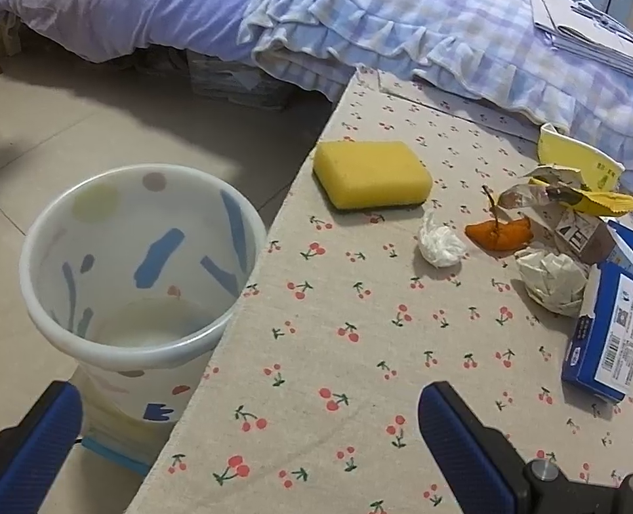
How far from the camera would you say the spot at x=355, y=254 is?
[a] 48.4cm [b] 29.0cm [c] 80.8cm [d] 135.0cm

b

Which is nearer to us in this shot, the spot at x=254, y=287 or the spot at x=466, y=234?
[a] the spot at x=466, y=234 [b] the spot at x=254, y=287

b

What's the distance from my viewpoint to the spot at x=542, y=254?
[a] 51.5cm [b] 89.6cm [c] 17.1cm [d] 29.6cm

d

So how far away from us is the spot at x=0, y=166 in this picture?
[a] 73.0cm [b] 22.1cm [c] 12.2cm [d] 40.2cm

a

